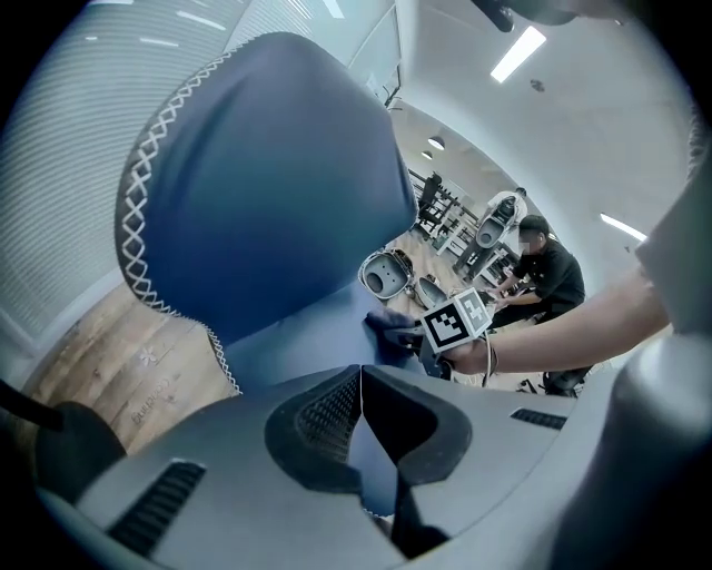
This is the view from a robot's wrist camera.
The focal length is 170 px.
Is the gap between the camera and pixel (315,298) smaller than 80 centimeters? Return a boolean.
True

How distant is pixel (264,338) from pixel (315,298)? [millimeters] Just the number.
127

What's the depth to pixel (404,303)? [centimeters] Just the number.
125.2

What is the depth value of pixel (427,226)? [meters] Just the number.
3.330

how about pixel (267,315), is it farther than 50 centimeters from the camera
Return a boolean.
False

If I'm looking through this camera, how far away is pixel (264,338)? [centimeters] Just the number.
24.7

